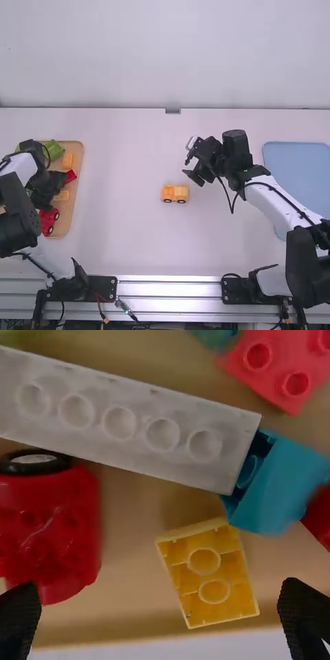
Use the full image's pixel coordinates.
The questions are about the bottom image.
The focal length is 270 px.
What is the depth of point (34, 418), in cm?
10.1
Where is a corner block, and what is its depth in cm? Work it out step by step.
Pixel: (283, 485)
Edges: (249, 531), (299, 444)
Size in the image = sqrt((299 - 249)**2 + (531 - 444)**2) = 100 px
Actual size ~ 3.2 cm
Depth = focal length * actual size / size in the image = 270 * 3.2 / 100 = 8.6 cm
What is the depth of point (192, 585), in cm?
11.6
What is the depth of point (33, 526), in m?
0.11
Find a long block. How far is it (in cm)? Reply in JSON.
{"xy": [119, 426], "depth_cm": 10.1}
